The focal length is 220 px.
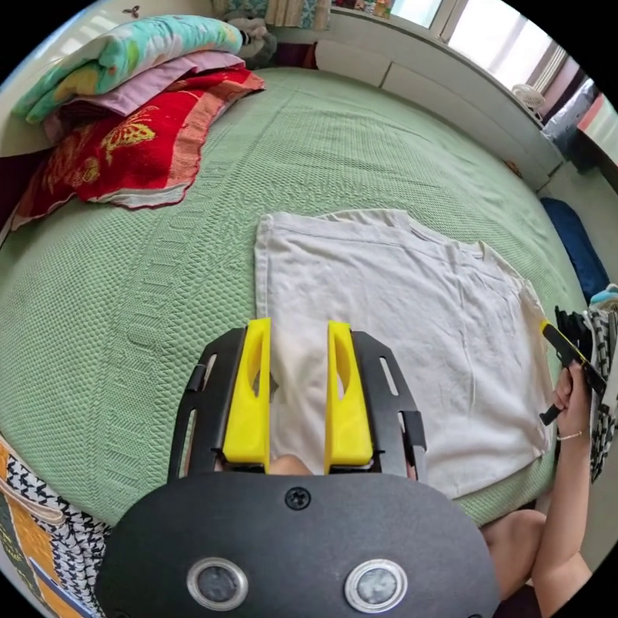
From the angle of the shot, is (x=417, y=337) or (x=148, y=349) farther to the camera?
(x=417, y=337)

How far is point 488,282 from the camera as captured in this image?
0.30 m

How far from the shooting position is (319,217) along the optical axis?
10.89 inches

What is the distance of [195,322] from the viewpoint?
201 mm

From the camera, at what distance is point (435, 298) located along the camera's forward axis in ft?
0.85

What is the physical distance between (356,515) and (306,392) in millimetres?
157

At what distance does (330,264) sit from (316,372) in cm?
12.3

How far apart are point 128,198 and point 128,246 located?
9.8 centimetres

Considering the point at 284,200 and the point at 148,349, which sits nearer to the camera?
the point at 148,349

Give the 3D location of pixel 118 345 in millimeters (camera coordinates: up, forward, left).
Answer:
(-32, 176, 204)

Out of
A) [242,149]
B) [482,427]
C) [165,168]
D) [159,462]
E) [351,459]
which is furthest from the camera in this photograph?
[242,149]

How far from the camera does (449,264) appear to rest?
0.29m

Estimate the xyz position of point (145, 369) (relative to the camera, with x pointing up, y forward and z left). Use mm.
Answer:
(-56, 175, 166)

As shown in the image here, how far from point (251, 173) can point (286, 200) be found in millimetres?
85

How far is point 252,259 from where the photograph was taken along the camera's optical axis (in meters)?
0.24

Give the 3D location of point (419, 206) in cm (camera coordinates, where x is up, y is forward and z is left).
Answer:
(18.1, 32.9, -19.0)

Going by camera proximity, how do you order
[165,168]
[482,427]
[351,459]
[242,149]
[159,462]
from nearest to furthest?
[351,459], [159,462], [482,427], [165,168], [242,149]

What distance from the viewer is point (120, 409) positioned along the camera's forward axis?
0.15 m

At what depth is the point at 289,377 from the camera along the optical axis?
193mm

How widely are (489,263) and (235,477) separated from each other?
471 mm

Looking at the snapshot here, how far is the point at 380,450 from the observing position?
0.06 meters

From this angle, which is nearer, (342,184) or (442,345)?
(442,345)

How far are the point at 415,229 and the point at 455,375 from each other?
21.4 centimetres
